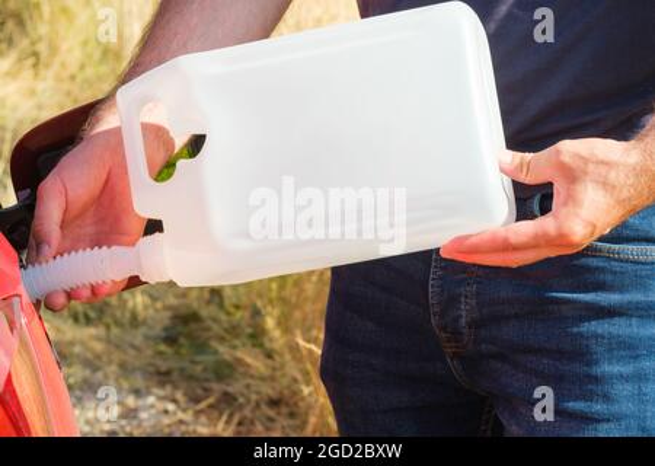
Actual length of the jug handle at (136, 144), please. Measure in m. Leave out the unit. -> 0.10
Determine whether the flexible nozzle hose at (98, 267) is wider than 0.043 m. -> nope
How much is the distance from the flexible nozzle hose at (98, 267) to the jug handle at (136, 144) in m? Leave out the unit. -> 0.10
